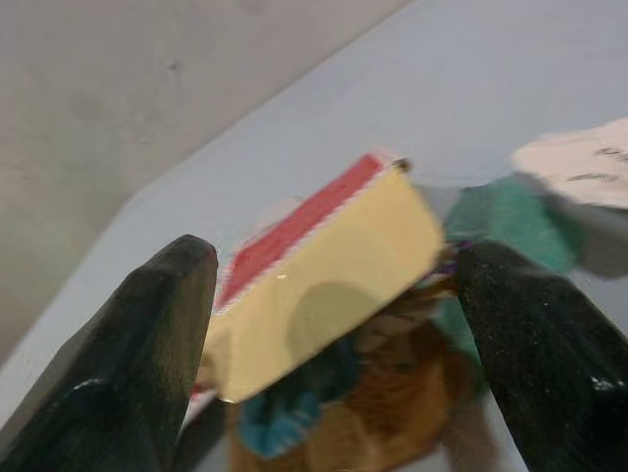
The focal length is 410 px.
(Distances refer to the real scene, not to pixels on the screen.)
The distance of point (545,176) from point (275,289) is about 11.6 centimeters.
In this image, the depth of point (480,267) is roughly 8.6 centimeters.
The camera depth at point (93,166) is 78.7 centimeters.
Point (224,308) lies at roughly 13.6 centimeters from the camera.
